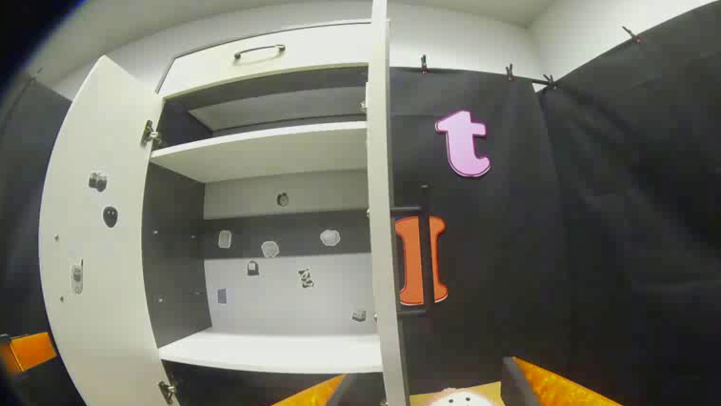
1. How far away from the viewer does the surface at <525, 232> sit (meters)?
1.007 meters.
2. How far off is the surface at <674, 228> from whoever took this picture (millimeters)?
525 millimeters.
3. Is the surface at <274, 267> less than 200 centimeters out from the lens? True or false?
True.
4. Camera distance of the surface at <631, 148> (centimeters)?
70.1 centimeters.
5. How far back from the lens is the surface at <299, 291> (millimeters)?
809 millimeters.
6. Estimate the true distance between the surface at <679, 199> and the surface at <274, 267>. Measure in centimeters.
121.6 centimeters.
